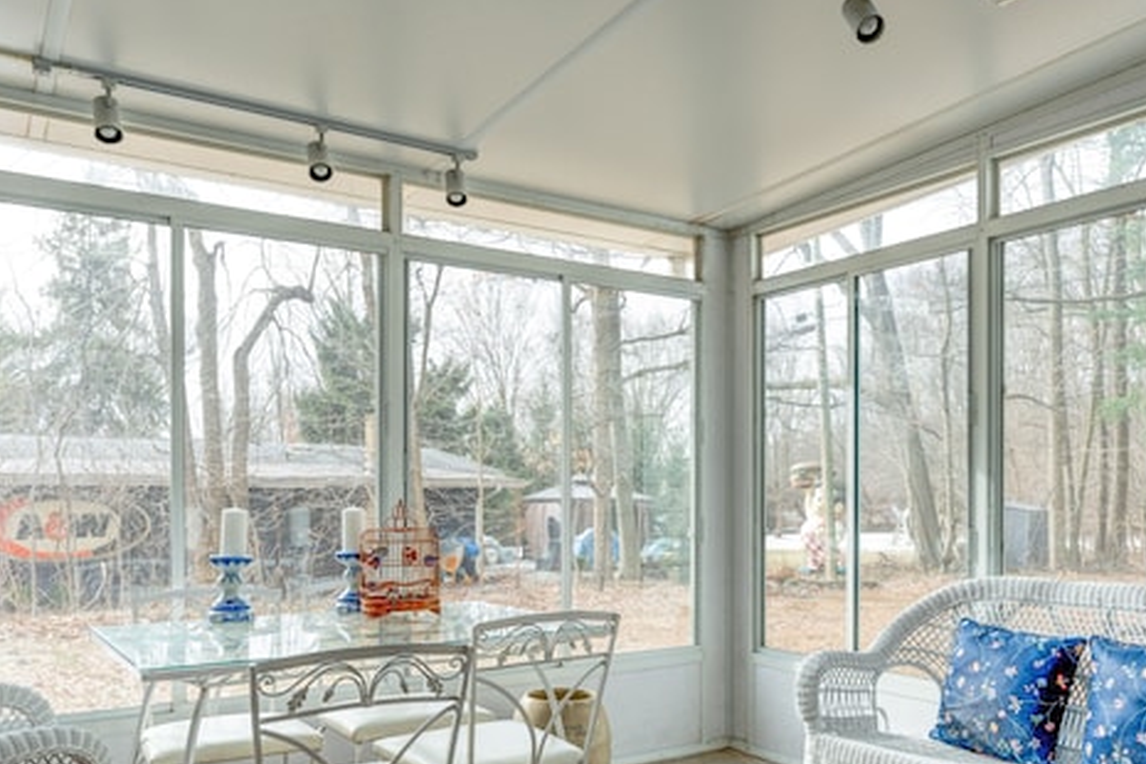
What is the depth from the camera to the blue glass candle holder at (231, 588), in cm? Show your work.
Edge pixels: (230, 555), (230, 623)
True span parallel to the image plane ≈ 21.5 cm
Apparent span = 623 - 555 = 68 px
Focal length ≈ 960 px
Distance from the camera = focal length × true span / apparent span = 960 × 21.5 / 68 = 303.5 cm
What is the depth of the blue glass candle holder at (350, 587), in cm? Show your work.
Edge pixels: (347, 551), (347, 614)
True span parallel to the image plane ≈ 21.7 cm
Apparent span = 614 - 551 = 63 px
Distance from the camera = focal length × true span / apparent span = 960 × 21.7 / 63 = 330.7 cm
